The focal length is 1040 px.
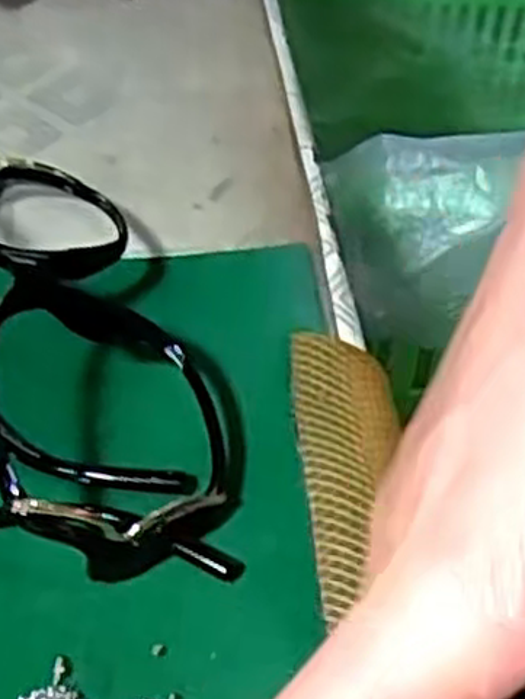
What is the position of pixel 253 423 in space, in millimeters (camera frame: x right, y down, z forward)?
(-2, 19, 267)

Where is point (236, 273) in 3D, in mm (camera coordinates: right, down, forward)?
(-7, -21, 307)

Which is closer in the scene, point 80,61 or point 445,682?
point 445,682

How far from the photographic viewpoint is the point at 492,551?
0.127 m

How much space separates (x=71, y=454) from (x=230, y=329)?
0.058 m

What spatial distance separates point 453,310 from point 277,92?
128 mm

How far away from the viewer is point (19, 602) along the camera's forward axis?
228mm

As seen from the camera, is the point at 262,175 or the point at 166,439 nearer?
the point at 166,439

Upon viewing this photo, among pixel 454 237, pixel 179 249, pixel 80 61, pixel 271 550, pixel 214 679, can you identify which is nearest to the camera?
pixel 214 679

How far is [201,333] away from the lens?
0.287 m

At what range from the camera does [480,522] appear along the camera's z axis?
0.129 meters

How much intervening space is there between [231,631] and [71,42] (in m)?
0.248

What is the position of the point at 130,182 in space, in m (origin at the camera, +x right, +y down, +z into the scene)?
(-0.041, -0.051, 0.335)

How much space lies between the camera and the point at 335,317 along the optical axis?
0.300 meters

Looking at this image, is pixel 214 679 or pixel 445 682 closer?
pixel 445 682

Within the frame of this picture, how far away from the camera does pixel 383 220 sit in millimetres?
438

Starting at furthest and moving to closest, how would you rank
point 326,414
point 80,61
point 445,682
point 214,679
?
1. point 80,61
2. point 326,414
3. point 214,679
4. point 445,682

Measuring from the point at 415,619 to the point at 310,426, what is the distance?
5.38 inches

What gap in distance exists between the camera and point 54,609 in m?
0.227

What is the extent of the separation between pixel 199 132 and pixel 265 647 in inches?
7.51

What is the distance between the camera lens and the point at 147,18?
0.408m

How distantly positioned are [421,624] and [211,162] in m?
0.237

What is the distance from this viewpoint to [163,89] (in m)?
0.371
